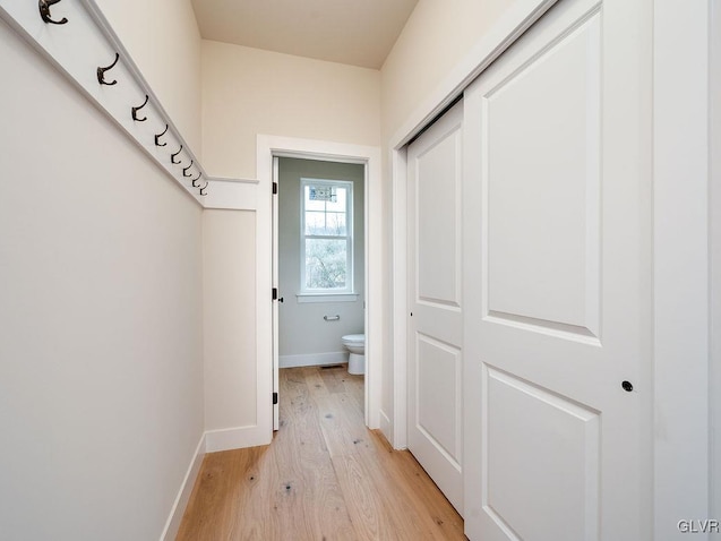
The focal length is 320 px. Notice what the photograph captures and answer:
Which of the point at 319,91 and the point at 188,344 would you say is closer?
the point at 188,344

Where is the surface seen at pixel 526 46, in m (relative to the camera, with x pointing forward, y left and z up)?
(1.03, -0.53, 0.72)

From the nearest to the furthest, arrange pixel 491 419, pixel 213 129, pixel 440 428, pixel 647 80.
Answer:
pixel 647 80 → pixel 491 419 → pixel 440 428 → pixel 213 129

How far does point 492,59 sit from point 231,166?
5.13 ft

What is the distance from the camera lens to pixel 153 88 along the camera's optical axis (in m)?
1.14

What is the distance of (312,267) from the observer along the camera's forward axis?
3.83m

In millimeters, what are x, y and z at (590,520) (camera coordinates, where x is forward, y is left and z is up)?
(848, -606, -658)

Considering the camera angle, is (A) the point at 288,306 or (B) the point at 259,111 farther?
(A) the point at 288,306

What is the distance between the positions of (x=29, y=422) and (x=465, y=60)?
5.43ft

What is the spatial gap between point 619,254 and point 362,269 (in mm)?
3175

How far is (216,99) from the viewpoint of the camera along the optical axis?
201cm

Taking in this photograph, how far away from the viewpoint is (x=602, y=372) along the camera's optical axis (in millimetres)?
806

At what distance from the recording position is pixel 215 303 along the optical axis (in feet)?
6.56

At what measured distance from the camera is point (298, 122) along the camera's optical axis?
2.15m

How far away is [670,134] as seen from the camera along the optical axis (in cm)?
65

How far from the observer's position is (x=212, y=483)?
1692 mm

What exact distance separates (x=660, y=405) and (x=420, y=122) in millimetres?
1512

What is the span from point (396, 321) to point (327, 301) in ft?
6.29

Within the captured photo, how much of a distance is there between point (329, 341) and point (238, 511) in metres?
2.37

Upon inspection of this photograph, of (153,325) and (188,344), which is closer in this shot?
(153,325)

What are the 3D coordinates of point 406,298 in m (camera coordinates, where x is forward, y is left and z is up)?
(2.01, -0.29, -0.17)

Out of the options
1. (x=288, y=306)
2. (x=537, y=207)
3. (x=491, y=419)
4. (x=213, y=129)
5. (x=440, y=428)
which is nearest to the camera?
(x=537, y=207)

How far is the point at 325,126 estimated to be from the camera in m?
2.20
